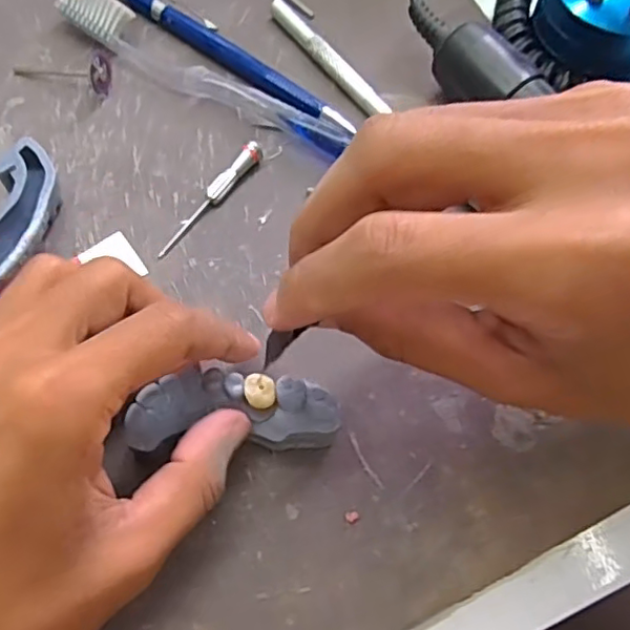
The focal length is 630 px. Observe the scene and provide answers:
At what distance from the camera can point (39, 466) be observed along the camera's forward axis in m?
0.14

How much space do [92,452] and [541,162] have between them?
0.12 m

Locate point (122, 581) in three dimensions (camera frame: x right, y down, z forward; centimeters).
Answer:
(-5.3, 7.3, 16.3)

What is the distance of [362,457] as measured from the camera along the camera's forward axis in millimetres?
217

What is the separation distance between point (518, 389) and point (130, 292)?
114 millimetres

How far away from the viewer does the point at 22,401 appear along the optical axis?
145 mm

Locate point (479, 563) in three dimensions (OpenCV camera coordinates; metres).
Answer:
(0.053, 0.081, 0.204)

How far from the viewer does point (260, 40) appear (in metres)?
0.30

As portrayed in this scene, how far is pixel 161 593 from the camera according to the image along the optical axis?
192mm

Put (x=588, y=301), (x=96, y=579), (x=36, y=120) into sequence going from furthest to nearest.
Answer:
1. (x=36, y=120)
2. (x=96, y=579)
3. (x=588, y=301)

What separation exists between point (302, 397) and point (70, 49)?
7.91 inches

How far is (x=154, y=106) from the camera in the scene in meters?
0.28

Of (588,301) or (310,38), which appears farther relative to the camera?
(310,38)

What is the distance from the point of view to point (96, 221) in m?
0.25

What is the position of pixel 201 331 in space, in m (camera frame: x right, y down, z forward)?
(-0.034, 0.005, 0.185)

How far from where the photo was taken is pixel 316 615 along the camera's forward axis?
193mm

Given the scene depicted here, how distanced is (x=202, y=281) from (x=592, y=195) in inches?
5.77

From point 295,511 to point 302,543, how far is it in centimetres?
1.1

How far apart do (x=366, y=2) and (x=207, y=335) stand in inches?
7.91

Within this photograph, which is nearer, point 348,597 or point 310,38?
point 348,597

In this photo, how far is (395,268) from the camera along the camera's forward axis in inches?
5.42

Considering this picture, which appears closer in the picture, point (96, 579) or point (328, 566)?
point (96, 579)

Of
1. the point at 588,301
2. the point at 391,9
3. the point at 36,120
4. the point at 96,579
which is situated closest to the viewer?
the point at 588,301
